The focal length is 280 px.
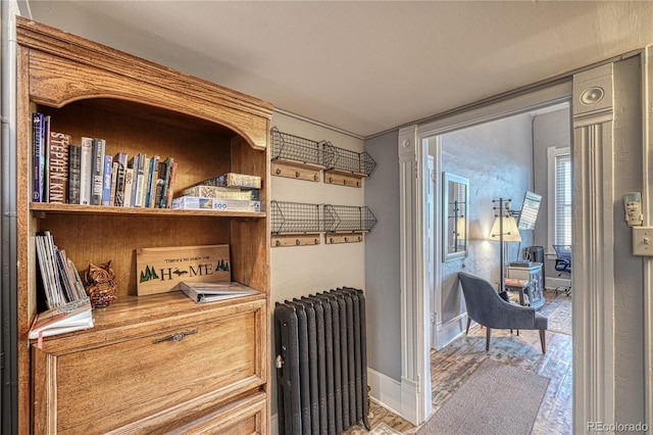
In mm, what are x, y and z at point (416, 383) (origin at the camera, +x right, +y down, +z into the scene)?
(663, 1218, 2045)

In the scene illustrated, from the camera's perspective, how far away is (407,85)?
4.97 ft

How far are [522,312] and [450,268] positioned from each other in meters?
0.83

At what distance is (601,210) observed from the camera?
132 cm

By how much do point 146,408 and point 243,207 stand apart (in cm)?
84

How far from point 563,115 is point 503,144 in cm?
206

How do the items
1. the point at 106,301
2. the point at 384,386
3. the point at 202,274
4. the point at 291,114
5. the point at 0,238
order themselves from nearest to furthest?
1. the point at 0,238
2. the point at 106,301
3. the point at 202,274
4. the point at 291,114
5. the point at 384,386

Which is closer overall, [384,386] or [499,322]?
[384,386]

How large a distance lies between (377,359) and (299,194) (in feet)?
5.00

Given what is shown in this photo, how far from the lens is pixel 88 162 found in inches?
38.4

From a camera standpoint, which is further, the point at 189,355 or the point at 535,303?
the point at 535,303

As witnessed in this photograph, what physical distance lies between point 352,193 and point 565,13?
1573 millimetres

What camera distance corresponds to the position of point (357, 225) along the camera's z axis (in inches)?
91.7

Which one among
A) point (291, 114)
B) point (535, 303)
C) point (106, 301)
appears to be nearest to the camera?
point (106, 301)

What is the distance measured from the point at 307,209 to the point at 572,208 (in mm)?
1511

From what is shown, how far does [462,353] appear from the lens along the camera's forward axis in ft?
10.3

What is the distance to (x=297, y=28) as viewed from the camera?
106 cm

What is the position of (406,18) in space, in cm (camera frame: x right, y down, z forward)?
(29, -72, 101)

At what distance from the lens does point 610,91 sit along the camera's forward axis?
1.29m

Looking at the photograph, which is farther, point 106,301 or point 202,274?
point 202,274

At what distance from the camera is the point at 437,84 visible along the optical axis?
4.95ft

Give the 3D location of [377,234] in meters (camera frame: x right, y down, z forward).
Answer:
(0.43, 0.14, 2.35)

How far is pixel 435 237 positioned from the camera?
321 cm
